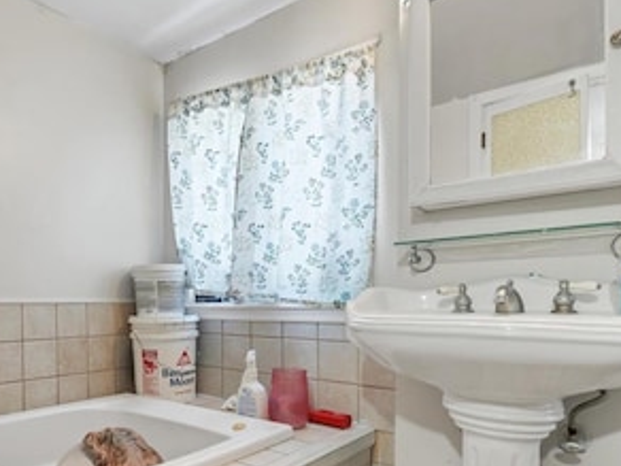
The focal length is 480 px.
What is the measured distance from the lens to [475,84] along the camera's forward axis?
59.8 inches

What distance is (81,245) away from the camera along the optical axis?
1729 millimetres

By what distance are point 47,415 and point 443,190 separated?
1.41 m

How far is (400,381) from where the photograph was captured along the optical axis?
5.00 ft

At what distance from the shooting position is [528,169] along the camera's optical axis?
1.41 metres

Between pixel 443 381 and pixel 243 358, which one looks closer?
pixel 443 381

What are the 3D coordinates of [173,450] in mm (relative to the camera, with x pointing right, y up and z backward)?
(-459, -734, -1467)

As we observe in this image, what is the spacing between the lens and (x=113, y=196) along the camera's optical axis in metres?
1.89

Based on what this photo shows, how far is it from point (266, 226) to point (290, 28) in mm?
725

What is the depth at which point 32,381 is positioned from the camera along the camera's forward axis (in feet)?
4.78

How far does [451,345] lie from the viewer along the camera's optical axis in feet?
3.44

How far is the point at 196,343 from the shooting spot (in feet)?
6.42

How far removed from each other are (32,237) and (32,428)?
2.24ft

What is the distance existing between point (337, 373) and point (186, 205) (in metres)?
0.93

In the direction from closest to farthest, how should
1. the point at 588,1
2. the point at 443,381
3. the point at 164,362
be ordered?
the point at 443,381 < the point at 588,1 < the point at 164,362

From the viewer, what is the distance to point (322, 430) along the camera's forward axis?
1.53 meters

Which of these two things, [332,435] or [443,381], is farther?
[332,435]

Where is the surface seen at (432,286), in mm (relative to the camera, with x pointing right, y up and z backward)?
(305, -166, -1483)

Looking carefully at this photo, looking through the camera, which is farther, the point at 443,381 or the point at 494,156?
the point at 494,156

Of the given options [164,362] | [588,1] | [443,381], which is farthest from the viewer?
[164,362]

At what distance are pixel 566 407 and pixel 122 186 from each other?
164 cm

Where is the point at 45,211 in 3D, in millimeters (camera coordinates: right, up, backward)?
(-974, 86, -1597)

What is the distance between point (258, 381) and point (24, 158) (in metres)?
1.17
